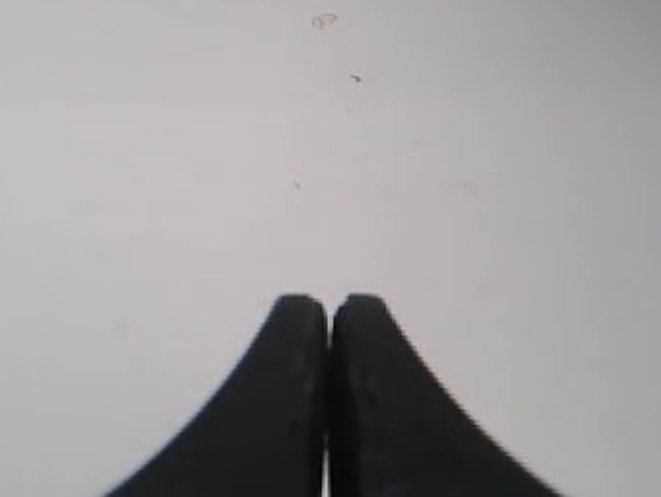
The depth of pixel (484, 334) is 36.7 centimetres.
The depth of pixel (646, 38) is 54.4 centimetres.
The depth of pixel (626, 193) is 43.3 centimetres.
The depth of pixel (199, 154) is 45.1 centimetres.
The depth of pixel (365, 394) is 9.2 centimetres.
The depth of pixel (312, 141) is 46.0 centimetres.
